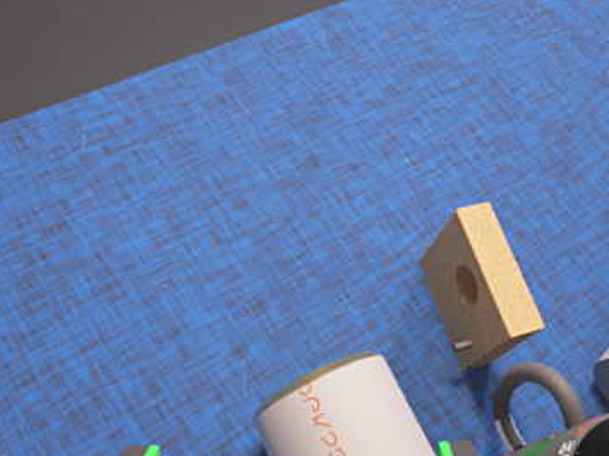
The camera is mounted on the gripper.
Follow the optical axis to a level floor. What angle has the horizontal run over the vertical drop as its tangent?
about 29 degrees
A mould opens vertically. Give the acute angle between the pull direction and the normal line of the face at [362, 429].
about 1 degree
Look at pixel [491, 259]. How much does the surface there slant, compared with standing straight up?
about 90 degrees
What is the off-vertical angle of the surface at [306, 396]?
about 65 degrees
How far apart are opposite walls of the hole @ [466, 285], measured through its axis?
about 0.025 m
